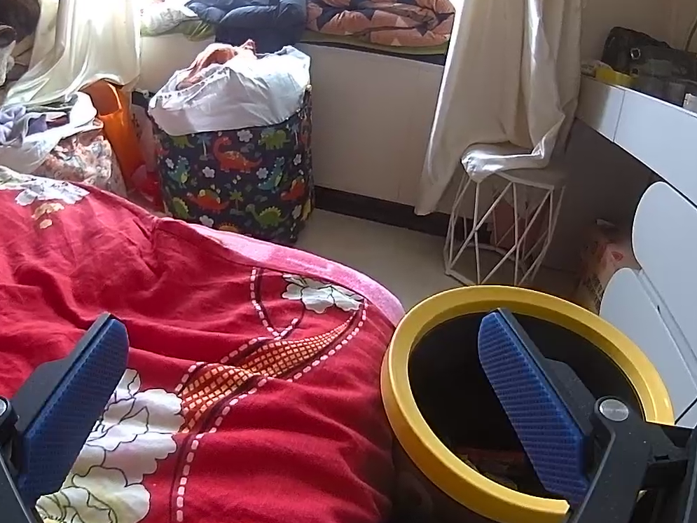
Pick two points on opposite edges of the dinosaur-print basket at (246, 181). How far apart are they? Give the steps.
Physical span ≈ 50.5 cm
Edge pixels: (157, 168), (311, 166)
Span in the image = √((311 − 157)² + (168 − 166)²) = 154 px
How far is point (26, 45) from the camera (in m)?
1.472
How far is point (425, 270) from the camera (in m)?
1.392
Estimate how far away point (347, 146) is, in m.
1.602
